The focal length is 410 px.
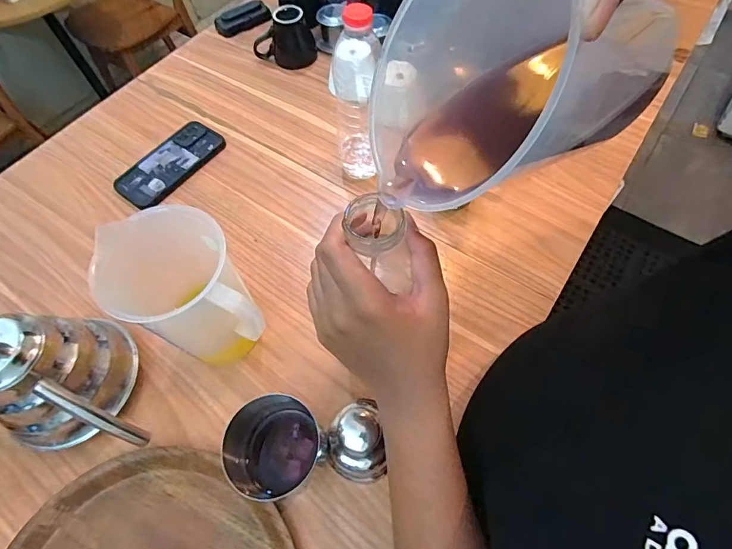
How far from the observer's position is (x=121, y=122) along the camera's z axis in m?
0.685

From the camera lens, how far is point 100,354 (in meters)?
0.454

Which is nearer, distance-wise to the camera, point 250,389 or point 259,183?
point 250,389

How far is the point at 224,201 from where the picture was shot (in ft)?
1.969

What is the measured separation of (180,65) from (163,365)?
1.856ft

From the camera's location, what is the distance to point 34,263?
562mm

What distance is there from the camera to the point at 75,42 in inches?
68.27

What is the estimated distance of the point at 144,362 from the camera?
488mm

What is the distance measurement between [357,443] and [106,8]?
2.261 m

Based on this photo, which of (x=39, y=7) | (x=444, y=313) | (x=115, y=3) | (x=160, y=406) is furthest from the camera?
(x=115, y=3)

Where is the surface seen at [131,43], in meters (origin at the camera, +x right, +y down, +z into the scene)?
(-1.039, -1.023, 1.820)

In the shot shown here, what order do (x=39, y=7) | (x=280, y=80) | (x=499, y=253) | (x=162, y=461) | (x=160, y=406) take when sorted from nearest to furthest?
(x=162, y=461) → (x=160, y=406) → (x=499, y=253) → (x=280, y=80) → (x=39, y=7)

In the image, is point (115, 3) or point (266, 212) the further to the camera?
point (115, 3)

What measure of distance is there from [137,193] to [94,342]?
0.804ft

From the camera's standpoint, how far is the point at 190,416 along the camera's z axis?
1.492 feet

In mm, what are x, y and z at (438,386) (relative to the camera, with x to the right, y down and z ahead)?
(53, 81, 300)

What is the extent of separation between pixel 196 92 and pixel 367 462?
66.2 centimetres

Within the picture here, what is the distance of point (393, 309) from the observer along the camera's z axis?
270mm

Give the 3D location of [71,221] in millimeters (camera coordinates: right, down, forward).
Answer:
(-426, -77, 595)

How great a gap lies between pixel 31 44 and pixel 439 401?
99.58 inches

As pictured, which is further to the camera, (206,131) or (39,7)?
(39,7)

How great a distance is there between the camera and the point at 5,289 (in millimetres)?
538

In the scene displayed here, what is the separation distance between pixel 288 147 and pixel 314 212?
0.456 ft
